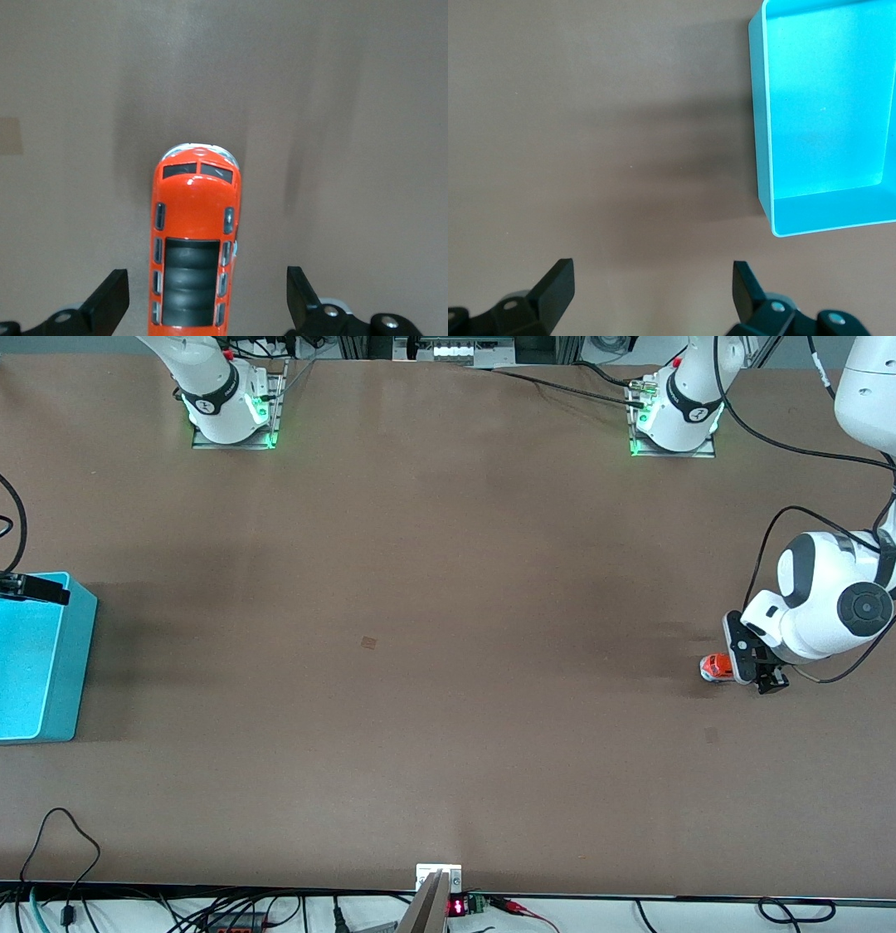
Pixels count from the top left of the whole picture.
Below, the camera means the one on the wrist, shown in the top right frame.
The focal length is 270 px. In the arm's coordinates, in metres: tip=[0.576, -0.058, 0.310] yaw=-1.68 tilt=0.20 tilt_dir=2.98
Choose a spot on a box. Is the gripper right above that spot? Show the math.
Box: at (761, 140)
Going straight down, the gripper lands at: (666, 147)
Error right in the picture ≈ 0.142 m
Error up in the picture ≈ 0.022 m
Picture right, in the arm's axes = (cos(yaw), sin(yaw)) = (cos(-1.68), sin(-1.68)) = (-0.109, -0.994)
Picture up, in the arm's axes = (-sin(yaw), cos(yaw)) = (0.994, -0.109)
Move = error right × picture right + error up × picture up = 0.142 × (-0.109, -0.994) + 0.022 × (0.994, -0.109) = (0.006, -0.144) m
Target = tip + move = (0.576, -0.058) + (0.006, -0.144) = (0.582, -0.202) m
Length of the move = √(0.006² + (-0.144)²) = 0.144 m
Lined up (within 0.02 m)? 0.144 ≥ 0.02, so no
